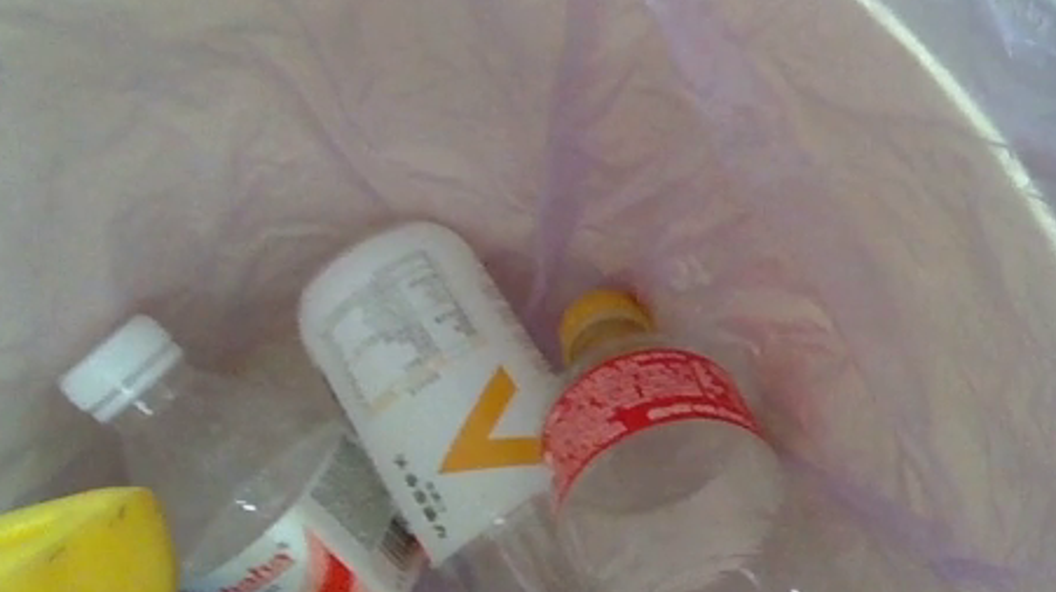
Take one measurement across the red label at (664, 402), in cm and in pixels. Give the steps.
Physical span ≈ 5.4 cm
Edges: (544, 444), (732, 380)
Span in the image = √((732 - 544)² + (444 - 380)²) = 199 px
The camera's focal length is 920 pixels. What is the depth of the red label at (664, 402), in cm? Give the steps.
Depth = focal length · physical span / span in the image = 920 · 5.4 / 199 = 25.0 cm
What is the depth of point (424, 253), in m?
0.308
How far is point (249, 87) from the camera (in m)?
0.235
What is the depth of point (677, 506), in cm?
21.6
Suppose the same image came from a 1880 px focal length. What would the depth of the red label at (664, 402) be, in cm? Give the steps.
Depth = focal length · physical span / span in the image = 1880 · 5.4 / 199 = 51.0 cm
